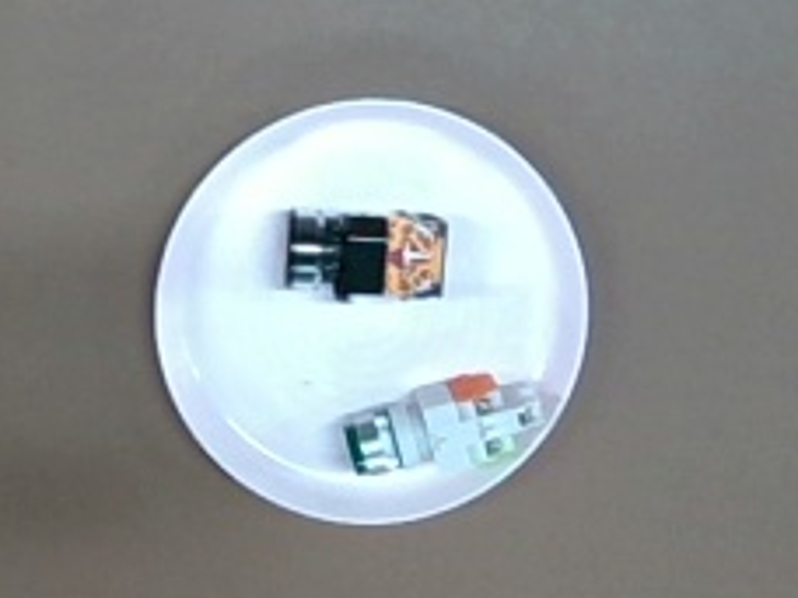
### Does the small white plate at (278, 396) have to shift right or left so it's in the horizontal middle of the photo?
Right.

### Would the small white plate at (278, 396) be too wide for fingers opened to 300 mm?
No.

### In the image, to move the orange switch to the small white plate at (278, 396), is the direction down or up?
Down.

